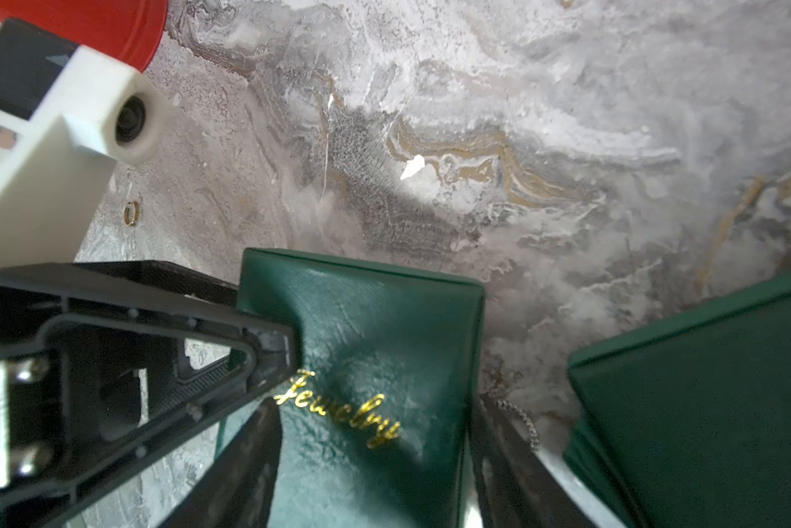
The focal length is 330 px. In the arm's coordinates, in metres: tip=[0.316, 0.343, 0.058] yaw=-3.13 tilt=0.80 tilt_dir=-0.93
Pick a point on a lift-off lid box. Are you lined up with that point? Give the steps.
Lift-off lid box: pixel (374, 340)
Going straight down, the gripper lands at: (381, 415)
Error right in the picture ≈ -0.001 m
Error up in the picture ≈ 0.020 m
Picture right, in the arm's axes = (cos(yaw), sin(yaw)) = (cos(-3.13), sin(-3.13)) = (-1.000, -0.012)
Picture up, in the arm's axes = (-sin(yaw), cos(yaw)) = (0.012, -1.000)
Move = error right × picture right + error up × picture up = -0.001 × (-1.000, -0.012) + 0.020 × (0.012, -1.000) = (0.001, -0.020) m
Target = tip + move = (0.316, 0.343) + (0.001, -0.020) = (0.317, 0.323) m
Length of the move = √(0.001² + (-0.020)²) = 0.02002 m
Lined up (within 0.02 m)? 0.02002 ≥ 0.02, so no
